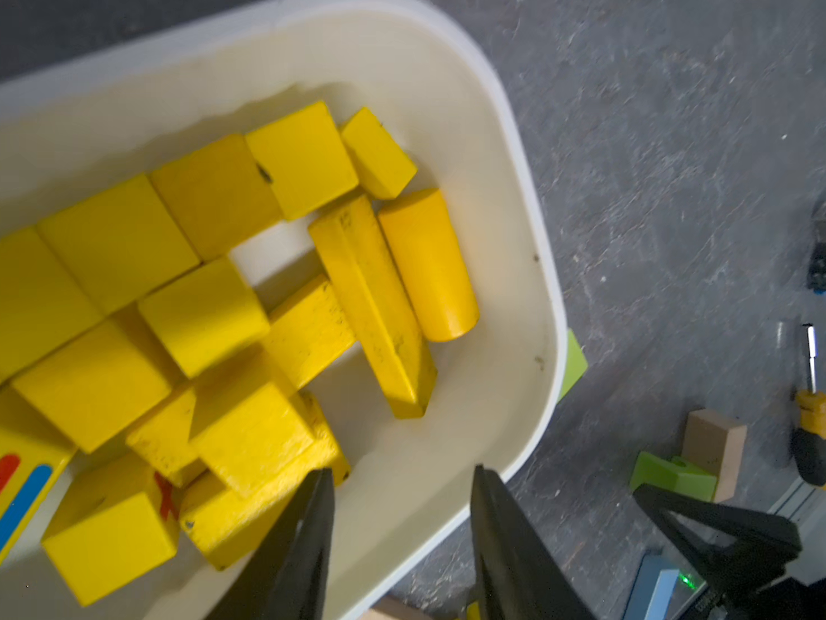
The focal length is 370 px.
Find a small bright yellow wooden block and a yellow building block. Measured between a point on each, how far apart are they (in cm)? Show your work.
Small bright yellow wooden block: at (109, 538), depth ≈ 12.1 cm
Yellow building block: at (9, 298), depth ≈ 10.3 cm
Offset in the image plane ≈ 7.5 cm
Depth offset = 12.1 - 10.3 = 1.8 cm
Straight-line distance = sqrt(offset in the image plane^2 + depth offset^2) = sqrt(7.5^2 + 1.8^2) = 7.7 cm
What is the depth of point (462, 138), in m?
0.13
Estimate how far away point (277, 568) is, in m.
0.06
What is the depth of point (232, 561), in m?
0.14
